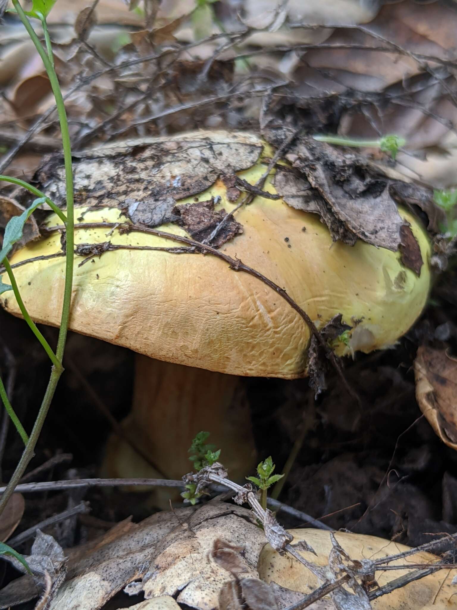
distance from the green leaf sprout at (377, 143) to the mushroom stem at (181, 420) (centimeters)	10.8
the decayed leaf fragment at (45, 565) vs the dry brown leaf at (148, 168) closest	decayed leaf fragment
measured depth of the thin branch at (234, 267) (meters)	0.172
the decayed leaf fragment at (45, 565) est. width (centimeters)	1.2
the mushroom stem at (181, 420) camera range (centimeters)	23.3
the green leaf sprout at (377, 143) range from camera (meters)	0.223
